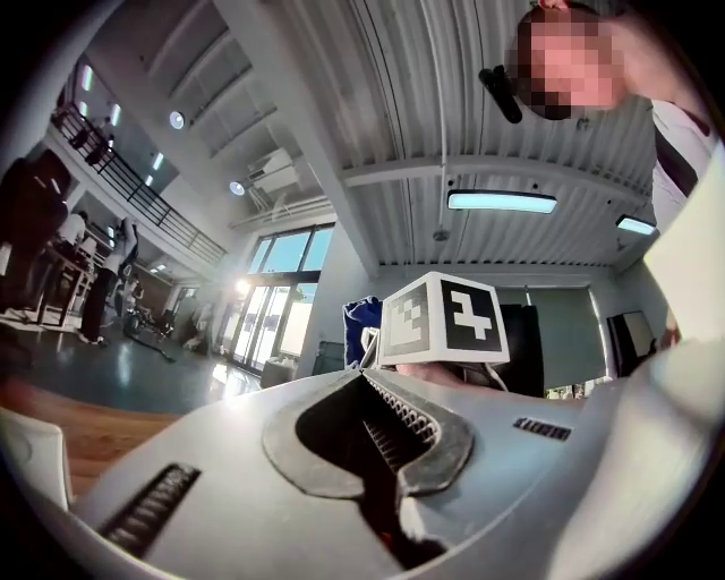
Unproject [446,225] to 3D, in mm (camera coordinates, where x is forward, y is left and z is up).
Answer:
(2171, -1193, 854)

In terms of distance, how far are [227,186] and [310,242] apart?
13.573 feet

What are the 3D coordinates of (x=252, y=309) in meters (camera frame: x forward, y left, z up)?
(4.554, 3.216, -0.670)

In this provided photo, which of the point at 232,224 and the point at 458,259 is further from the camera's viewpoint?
the point at 232,224

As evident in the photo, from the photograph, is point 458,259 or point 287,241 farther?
point 287,241

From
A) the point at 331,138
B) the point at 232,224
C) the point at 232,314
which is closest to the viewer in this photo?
the point at 331,138

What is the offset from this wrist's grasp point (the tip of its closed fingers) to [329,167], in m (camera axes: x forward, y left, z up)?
(1.302, 0.309, 1.188)

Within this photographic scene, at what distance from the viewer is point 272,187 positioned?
4.601 metres

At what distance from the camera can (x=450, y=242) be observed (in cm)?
245.5

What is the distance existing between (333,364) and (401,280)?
6.363 feet

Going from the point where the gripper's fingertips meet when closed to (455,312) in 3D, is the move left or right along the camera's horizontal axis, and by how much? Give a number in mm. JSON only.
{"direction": "right", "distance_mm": 57}

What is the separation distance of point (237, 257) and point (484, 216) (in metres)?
7.254

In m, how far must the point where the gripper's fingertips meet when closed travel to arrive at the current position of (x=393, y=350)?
0.031

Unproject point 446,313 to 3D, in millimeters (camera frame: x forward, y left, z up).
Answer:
(108, -58, -18)

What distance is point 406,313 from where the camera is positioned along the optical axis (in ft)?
0.437

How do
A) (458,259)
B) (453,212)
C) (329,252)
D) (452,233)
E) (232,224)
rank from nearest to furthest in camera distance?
1. (453,212)
2. (452,233)
3. (458,259)
4. (329,252)
5. (232,224)

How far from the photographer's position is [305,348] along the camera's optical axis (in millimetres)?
3089

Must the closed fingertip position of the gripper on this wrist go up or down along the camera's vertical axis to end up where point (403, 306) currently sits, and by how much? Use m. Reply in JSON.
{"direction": "up", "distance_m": 0.037}

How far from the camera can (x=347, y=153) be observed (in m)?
1.492

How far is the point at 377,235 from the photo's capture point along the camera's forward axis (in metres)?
2.587

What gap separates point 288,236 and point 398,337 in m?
6.278

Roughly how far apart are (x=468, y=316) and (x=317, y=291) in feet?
11.766

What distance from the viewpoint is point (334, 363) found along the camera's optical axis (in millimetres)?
2791

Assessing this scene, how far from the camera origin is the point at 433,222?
2.168m

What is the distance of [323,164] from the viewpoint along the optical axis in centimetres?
138.8

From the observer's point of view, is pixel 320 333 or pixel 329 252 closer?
pixel 320 333

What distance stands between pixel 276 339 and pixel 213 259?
13.887ft
